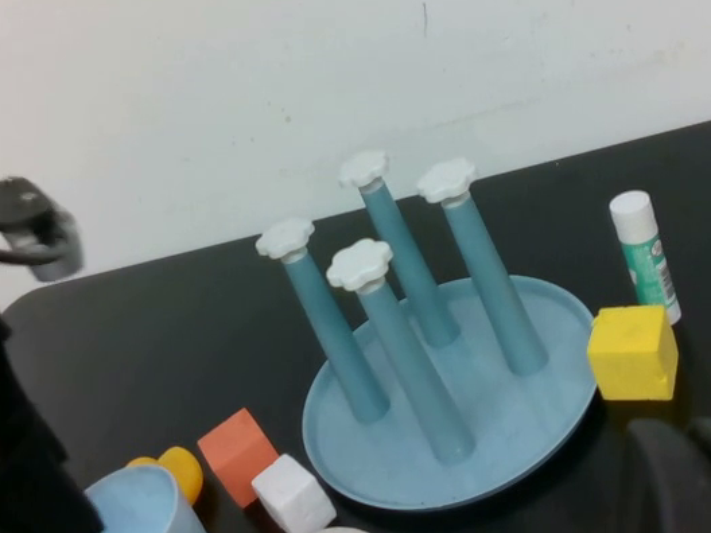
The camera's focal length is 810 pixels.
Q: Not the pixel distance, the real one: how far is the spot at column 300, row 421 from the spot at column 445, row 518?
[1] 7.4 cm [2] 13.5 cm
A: 2
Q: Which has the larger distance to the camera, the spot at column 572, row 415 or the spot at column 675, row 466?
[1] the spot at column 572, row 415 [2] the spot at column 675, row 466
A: 1
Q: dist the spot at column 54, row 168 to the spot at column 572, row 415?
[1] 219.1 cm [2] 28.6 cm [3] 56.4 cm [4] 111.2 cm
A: 3
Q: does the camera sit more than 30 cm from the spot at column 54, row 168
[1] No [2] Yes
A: 2
